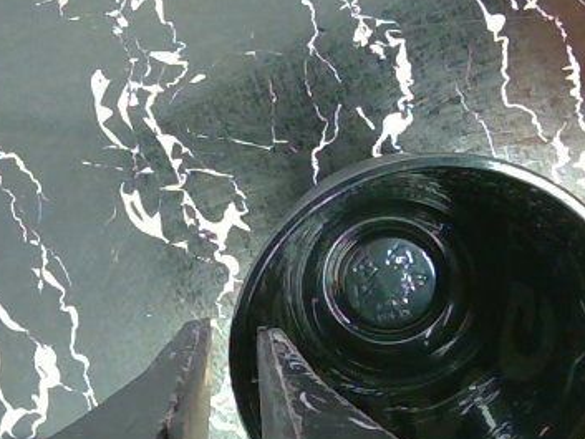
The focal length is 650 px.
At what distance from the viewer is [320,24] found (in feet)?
0.91

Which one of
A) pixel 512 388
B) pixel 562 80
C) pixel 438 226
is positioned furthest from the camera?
pixel 562 80

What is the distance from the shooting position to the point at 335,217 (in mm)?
229

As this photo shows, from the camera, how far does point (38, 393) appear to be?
302 mm

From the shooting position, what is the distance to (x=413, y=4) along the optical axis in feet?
0.90

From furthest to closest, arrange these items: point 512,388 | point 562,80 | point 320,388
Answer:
point 562,80
point 512,388
point 320,388

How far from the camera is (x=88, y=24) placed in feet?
0.93

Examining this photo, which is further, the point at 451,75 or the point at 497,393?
the point at 451,75

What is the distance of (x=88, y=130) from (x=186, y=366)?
205 mm

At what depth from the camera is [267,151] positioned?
28.4 cm

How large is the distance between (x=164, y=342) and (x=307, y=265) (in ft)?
0.33

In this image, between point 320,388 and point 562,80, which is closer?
point 320,388

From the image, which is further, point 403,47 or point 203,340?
point 403,47

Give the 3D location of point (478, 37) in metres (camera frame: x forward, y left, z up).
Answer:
(0.274, -0.075, 0.074)

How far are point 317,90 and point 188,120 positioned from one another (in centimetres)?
5.8

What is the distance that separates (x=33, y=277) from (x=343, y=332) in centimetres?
15.2

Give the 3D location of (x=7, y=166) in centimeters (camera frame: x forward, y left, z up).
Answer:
(29.2, 13.2, 2.5)

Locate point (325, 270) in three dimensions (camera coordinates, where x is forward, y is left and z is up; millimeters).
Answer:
(239, -12, -19)

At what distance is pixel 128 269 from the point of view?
0.961 feet

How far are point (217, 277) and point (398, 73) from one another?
11.7 centimetres

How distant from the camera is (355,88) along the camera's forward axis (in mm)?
279

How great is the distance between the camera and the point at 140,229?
0.29m
